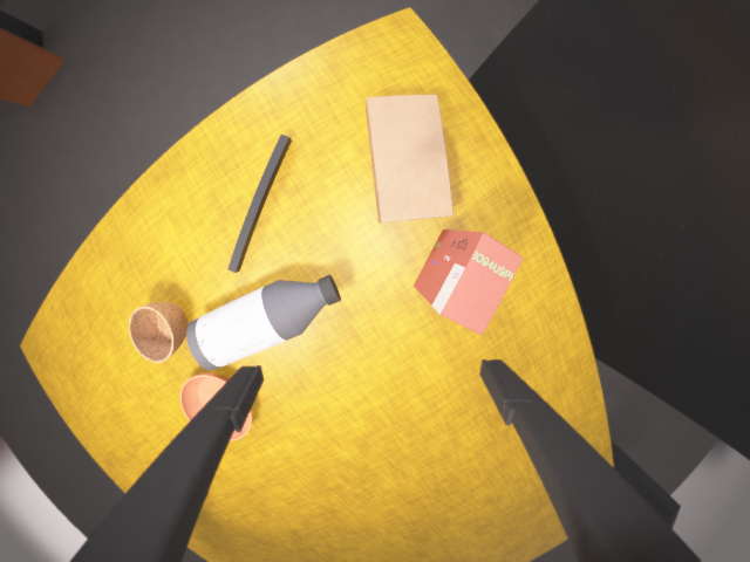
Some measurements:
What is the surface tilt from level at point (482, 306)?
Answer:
Around 0°
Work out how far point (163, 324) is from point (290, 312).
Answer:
Around 20.5 centimeters
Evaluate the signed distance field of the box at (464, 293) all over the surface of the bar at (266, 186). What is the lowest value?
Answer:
Around 19.4 centimeters
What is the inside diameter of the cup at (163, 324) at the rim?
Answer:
Around 6.5 centimeters
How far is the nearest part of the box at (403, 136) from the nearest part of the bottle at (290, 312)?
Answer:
Around 7.5 centimeters
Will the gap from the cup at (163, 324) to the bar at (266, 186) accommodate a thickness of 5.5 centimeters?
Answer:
Yep
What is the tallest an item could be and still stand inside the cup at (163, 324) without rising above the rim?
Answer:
Around 5.0 centimeters
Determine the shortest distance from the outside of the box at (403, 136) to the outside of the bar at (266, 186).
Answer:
Around 8.6 centimeters
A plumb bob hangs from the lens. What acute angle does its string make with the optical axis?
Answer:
Around 11°
